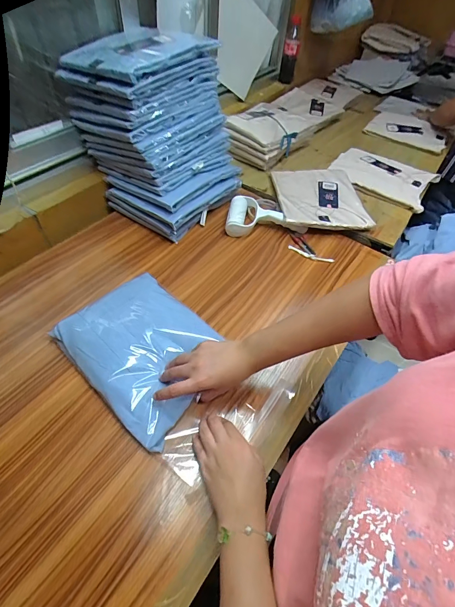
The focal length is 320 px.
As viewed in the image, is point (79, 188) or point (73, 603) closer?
point (73, 603)

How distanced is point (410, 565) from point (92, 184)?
2.669ft

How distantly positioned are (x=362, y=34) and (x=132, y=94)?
5.164 ft

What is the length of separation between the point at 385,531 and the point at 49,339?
1.769 feet

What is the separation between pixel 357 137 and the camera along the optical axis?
1174 mm

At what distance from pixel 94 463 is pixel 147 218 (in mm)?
502

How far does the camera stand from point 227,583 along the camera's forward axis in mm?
296

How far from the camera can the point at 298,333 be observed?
1.369 ft

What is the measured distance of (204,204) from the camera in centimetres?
73.3

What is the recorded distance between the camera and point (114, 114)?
1.977 ft

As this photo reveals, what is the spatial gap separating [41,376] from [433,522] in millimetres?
524

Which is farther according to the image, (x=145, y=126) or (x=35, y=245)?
(x=35, y=245)

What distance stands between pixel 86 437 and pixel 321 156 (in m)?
1.043

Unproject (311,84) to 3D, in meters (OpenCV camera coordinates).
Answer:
(0.348, -0.907, 1.317)

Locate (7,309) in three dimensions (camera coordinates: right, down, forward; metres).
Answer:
(-0.402, 0.011, 0.582)

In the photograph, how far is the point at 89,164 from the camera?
744mm

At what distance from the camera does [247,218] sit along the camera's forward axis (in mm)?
797

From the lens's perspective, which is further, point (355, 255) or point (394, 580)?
point (355, 255)

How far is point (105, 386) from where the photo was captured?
47.7cm

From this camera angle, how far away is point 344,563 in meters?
0.180

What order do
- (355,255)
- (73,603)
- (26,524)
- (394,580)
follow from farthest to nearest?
(355,255)
(26,524)
(73,603)
(394,580)

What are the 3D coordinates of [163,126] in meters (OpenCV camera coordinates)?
(-0.128, -0.357, 0.640)

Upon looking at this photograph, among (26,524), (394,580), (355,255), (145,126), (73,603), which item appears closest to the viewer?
(394,580)
